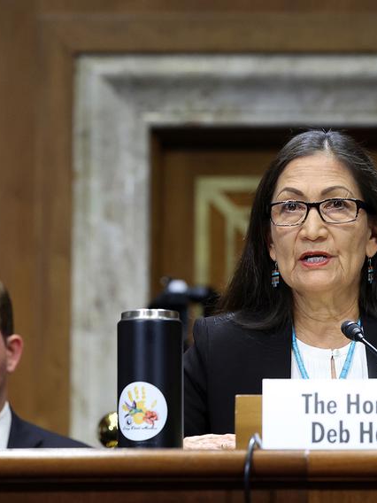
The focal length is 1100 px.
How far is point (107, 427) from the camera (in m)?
3.03
